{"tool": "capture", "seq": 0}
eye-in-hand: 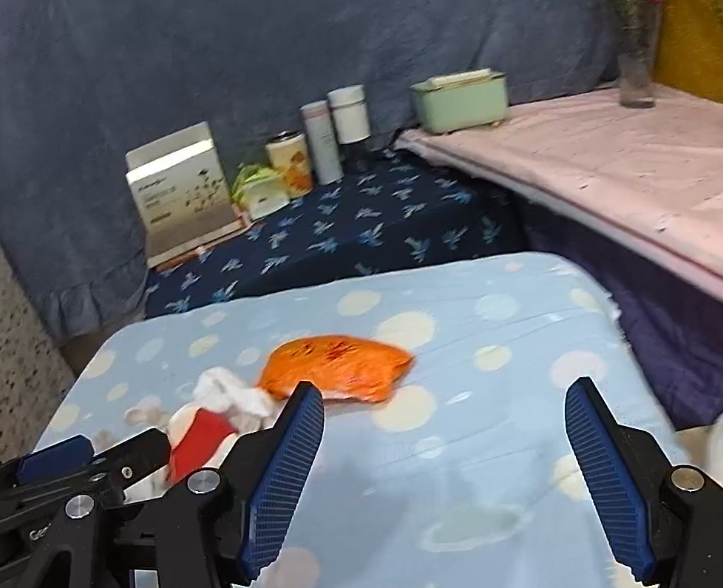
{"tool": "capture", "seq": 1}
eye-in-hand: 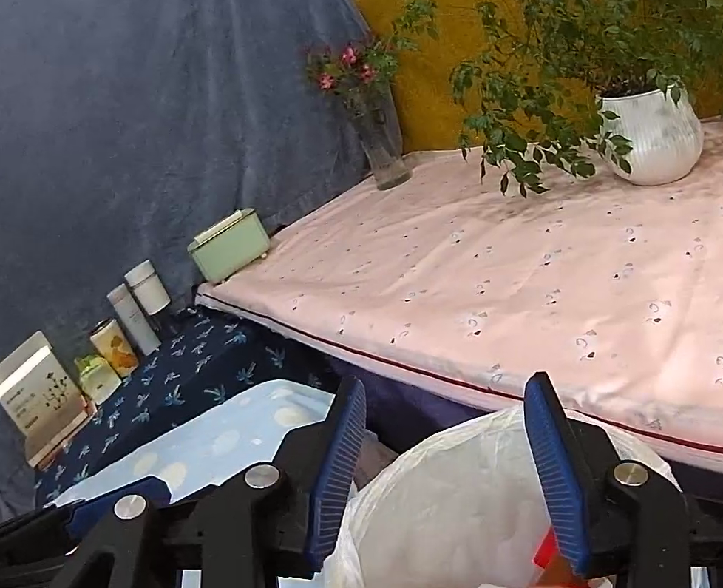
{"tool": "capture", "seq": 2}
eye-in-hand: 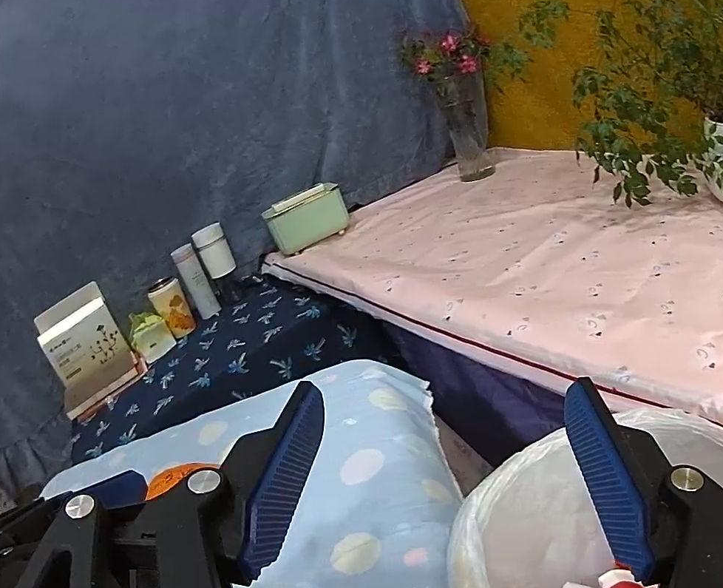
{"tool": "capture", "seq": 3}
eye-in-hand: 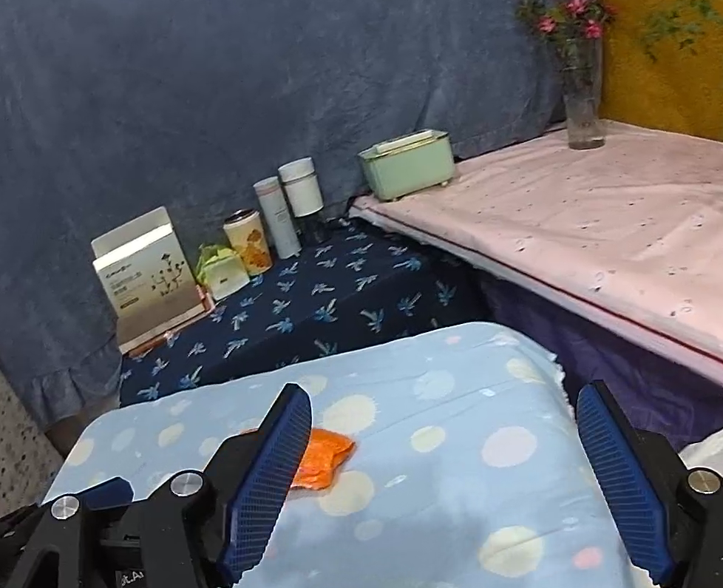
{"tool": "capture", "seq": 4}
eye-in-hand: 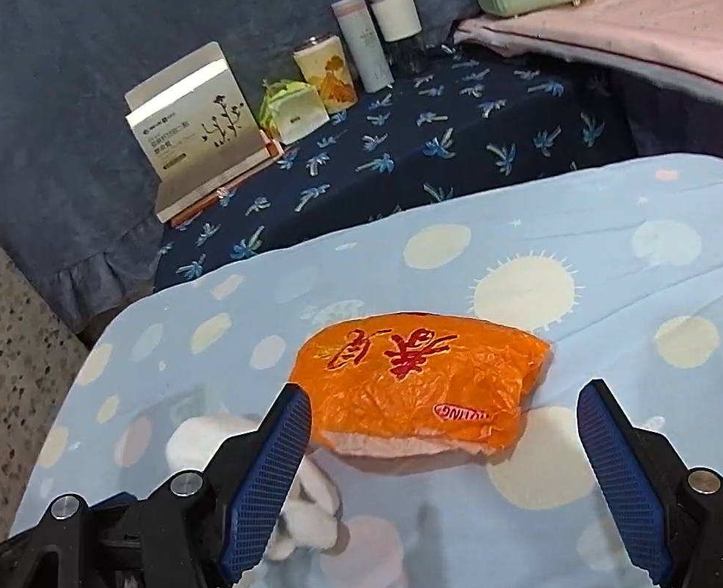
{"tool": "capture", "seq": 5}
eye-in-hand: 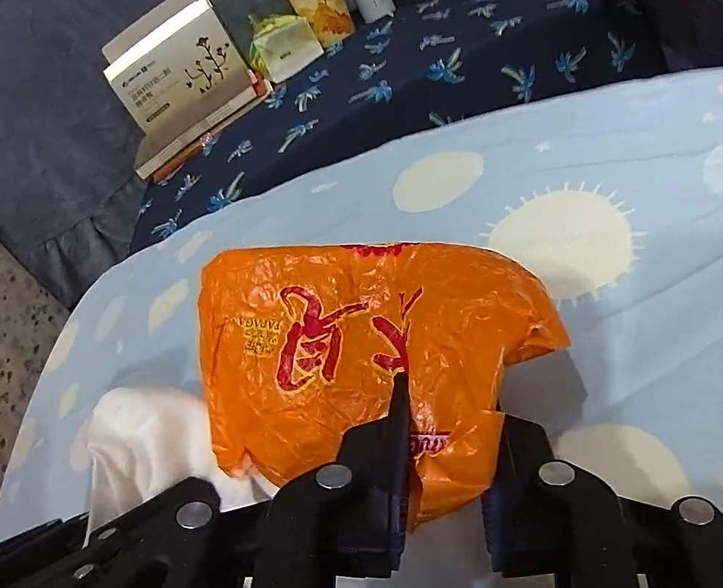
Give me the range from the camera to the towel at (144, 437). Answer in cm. 15.4
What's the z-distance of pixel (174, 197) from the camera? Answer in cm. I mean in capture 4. 69.8
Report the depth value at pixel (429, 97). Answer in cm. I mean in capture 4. 67.4
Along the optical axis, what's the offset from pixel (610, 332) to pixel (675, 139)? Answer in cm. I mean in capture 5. 3.7
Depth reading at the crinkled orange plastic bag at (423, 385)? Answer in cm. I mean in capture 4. 20.2
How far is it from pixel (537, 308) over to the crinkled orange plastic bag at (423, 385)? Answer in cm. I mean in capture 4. 8.9
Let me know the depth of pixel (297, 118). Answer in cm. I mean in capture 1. 123.1
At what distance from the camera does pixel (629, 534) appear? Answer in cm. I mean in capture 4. 7.0
